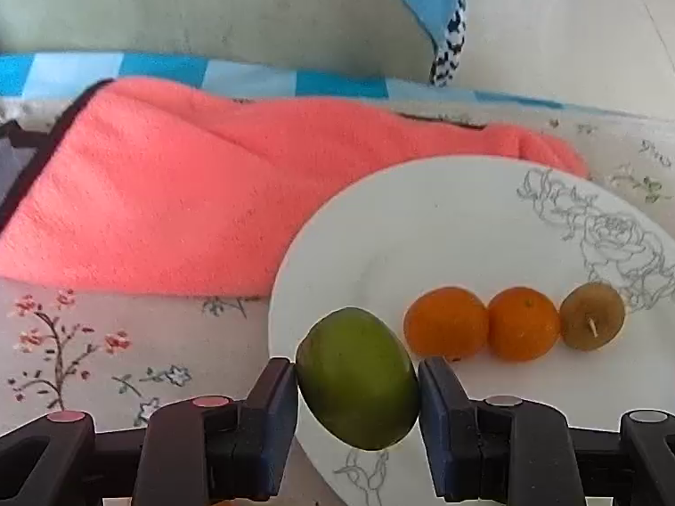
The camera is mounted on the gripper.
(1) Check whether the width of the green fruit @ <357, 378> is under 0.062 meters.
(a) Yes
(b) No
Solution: (a)
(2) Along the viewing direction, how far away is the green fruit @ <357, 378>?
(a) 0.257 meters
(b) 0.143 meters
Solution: (b)
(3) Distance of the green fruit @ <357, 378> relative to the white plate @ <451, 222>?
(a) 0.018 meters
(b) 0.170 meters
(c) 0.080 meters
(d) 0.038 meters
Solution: (b)
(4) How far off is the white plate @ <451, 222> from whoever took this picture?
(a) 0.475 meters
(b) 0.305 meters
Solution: (b)
